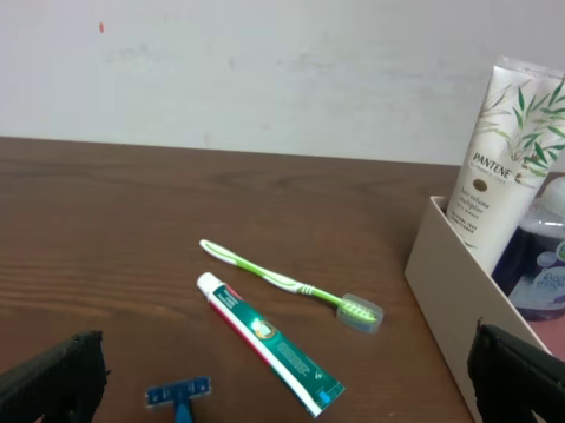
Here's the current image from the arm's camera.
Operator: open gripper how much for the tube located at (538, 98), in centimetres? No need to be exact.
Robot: 6 cm or so.
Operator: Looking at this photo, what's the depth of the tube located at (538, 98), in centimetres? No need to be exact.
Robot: Its depth is about 25 cm.
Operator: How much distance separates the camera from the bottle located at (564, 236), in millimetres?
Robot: Close to 296 mm.
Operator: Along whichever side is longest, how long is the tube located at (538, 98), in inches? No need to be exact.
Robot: I'd say 5 in.
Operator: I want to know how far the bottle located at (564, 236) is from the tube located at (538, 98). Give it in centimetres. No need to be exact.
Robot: 12 cm
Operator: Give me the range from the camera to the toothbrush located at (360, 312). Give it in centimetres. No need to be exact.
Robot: 32 cm.
